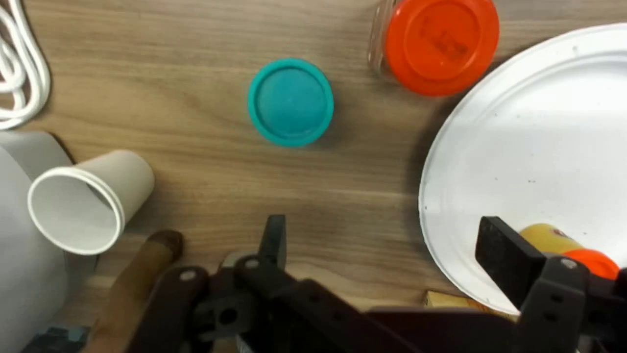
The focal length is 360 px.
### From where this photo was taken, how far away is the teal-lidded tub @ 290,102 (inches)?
8.3 inches

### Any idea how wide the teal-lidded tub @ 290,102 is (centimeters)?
5.0 centimeters

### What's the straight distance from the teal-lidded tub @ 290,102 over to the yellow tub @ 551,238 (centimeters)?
20.9 centimeters

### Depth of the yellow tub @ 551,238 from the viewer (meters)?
0.259 meters

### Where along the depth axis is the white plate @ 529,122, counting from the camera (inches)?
10.0 inches

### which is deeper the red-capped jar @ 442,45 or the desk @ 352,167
the desk

